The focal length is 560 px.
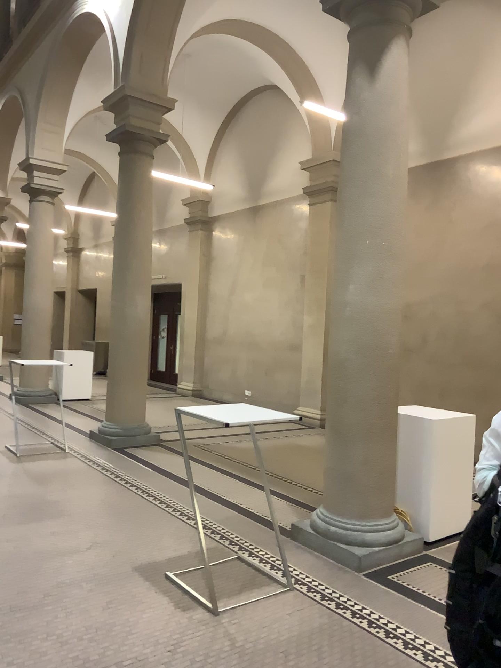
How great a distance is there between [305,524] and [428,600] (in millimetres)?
1068

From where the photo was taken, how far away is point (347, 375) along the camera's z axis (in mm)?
4137

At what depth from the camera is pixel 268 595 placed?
3416 millimetres

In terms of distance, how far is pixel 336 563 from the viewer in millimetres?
3879

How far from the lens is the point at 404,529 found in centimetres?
424

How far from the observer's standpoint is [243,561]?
12.7ft

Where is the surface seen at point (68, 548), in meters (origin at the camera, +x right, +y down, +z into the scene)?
(-1.27, 1.55, 3.90)

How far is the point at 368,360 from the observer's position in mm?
4059

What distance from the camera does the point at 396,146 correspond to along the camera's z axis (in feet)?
13.3

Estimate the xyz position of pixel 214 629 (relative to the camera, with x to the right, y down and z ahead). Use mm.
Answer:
(-192, 1634, 3012)

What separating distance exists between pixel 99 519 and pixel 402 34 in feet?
14.5

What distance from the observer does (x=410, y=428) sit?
451 centimetres

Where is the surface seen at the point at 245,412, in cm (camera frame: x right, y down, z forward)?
(-3, 54, 351)

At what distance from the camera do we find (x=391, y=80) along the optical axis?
408cm

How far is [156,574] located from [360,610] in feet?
4.22

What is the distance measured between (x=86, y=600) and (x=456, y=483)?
3.02 meters

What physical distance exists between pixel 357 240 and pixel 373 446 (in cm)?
152
